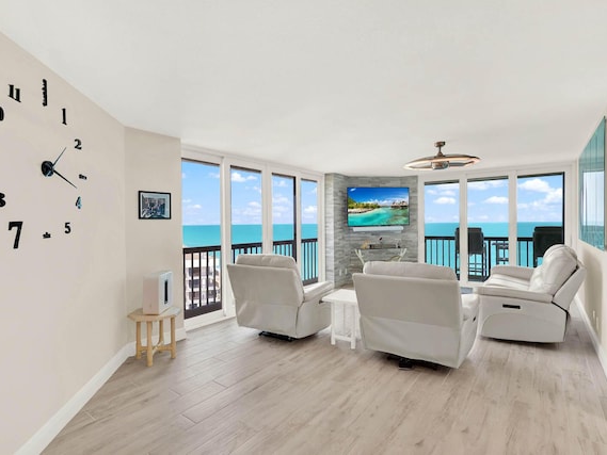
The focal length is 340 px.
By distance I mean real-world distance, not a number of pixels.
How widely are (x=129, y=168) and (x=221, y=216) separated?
4.98ft

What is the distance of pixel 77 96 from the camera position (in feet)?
8.29

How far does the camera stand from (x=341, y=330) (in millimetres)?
4203

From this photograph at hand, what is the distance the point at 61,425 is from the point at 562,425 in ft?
10.8

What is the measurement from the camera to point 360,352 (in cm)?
352

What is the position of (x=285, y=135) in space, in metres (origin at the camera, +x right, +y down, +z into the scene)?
(-0.21, -1.06, 3.88)

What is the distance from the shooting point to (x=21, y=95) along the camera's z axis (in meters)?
1.90

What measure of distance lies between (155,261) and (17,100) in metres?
2.12

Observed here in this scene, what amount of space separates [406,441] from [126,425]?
71.9 inches

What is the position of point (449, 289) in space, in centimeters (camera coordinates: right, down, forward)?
(117, 50, 277)

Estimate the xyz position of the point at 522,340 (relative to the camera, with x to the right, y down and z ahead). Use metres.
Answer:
(2.33, 1.21, 3.72)

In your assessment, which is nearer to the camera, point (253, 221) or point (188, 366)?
point (188, 366)

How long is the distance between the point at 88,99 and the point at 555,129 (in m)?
4.72

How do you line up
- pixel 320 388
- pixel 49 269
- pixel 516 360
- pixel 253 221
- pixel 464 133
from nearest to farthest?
pixel 49 269 < pixel 320 388 < pixel 516 360 < pixel 464 133 < pixel 253 221

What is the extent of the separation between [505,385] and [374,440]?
4.58 feet

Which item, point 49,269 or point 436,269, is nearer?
point 49,269

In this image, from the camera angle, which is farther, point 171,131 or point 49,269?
point 171,131

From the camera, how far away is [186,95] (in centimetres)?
261

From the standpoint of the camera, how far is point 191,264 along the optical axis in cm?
465

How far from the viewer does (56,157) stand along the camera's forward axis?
2263mm

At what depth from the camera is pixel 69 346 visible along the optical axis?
2349mm

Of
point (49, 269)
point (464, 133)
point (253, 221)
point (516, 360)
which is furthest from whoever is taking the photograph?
point (253, 221)

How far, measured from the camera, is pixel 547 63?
2.22 metres
